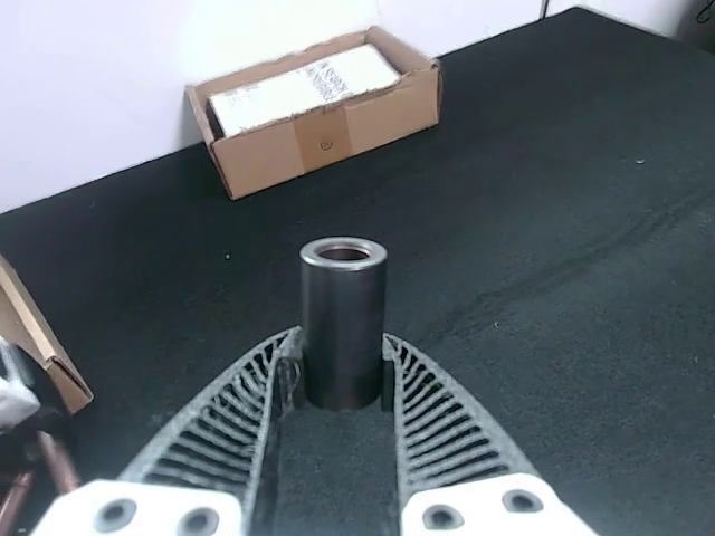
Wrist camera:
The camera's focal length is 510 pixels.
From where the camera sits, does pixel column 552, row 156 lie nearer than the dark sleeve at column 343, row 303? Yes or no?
no

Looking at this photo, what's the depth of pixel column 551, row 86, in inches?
17 in

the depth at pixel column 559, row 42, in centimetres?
48 cm

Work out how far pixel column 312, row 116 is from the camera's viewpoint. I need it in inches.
15 in

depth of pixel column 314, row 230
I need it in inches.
14 in

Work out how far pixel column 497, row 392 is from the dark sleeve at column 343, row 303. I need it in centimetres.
16 cm

